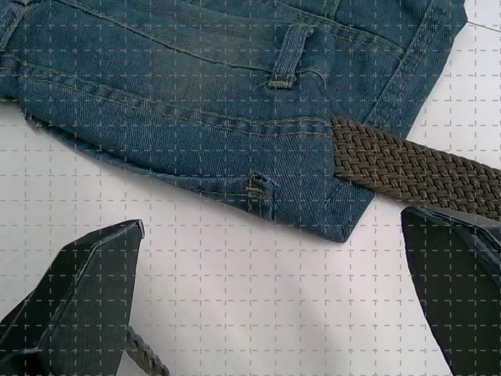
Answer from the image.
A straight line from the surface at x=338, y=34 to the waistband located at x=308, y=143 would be 10 centimeters long.
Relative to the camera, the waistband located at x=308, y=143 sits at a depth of 20 centimeters.
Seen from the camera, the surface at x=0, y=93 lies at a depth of 22 centimeters.
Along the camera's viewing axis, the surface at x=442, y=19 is 25 centimeters out.
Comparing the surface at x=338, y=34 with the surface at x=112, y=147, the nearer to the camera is the surface at x=112, y=147.
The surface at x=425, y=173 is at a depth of 20 centimeters.
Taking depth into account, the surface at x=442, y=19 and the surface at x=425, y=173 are 12 centimeters apart.
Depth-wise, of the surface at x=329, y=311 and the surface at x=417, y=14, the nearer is the surface at x=329, y=311.
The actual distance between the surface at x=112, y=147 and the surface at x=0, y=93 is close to 8 centimeters.
